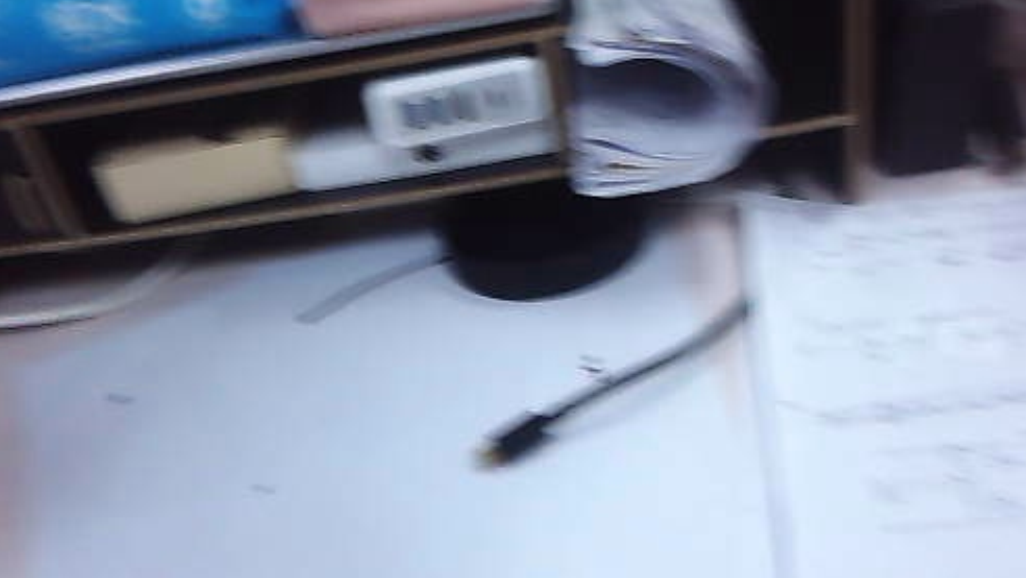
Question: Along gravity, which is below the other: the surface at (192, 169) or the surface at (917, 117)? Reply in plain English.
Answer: The surface at (917, 117) is lower.

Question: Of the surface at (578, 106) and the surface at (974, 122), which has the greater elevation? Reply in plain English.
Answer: The surface at (578, 106) is higher.

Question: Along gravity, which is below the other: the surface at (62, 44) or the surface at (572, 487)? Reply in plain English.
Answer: The surface at (572, 487) is lower.

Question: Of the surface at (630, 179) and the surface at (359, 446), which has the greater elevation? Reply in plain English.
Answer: It's the surface at (630, 179).

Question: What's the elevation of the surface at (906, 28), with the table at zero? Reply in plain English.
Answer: It's 0.073m up.

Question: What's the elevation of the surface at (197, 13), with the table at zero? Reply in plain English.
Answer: Its height is 0.134m.

